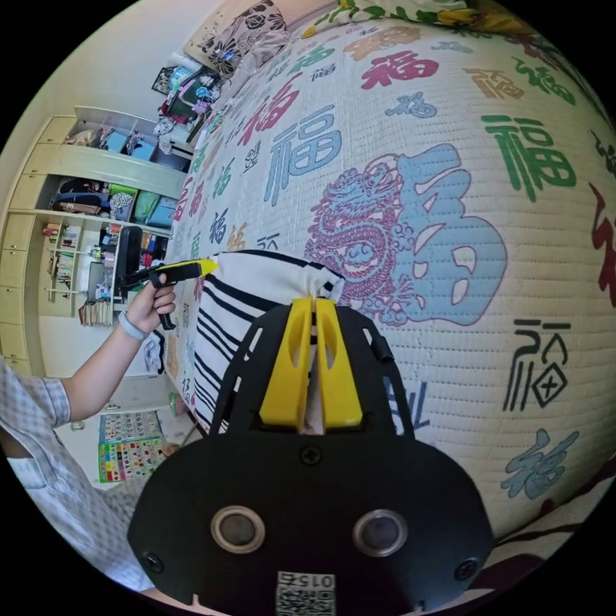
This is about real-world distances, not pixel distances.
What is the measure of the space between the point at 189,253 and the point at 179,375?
0.35 metres

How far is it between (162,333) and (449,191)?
3.101 ft

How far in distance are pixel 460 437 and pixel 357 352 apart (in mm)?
111

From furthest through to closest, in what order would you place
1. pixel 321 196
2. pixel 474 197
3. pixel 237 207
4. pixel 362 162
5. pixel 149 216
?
1. pixel 149 216
2. pixel 237 207
3. pixel 321 196
4. pixel 362 162
5. pixel 474 197

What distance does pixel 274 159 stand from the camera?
8.89 inches

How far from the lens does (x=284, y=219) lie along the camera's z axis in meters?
0.20

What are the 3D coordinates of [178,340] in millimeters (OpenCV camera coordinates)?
(-378, 95, 494)

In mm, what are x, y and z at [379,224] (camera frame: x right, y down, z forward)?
(54, -63, 135)

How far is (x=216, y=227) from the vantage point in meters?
0.32

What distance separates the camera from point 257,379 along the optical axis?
0.236 feet

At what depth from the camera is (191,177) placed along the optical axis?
0.58 metres

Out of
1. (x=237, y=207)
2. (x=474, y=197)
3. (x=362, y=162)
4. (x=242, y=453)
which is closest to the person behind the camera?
(x=242, y=453)

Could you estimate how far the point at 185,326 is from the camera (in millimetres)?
437

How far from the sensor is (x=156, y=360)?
634 millimetres

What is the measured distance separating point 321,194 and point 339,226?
4.6cm

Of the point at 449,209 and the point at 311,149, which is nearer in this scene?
the point at 449,209

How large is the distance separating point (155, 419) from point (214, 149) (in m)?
2.12

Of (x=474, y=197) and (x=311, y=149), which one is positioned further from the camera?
(x=311, y=149)

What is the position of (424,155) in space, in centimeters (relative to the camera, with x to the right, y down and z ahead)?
(9.2, -12.1, 10.9)

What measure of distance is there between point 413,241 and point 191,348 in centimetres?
46.6

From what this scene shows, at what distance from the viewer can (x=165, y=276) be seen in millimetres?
270

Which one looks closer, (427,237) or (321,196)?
(427,237)

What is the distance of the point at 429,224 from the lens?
0.367 ft
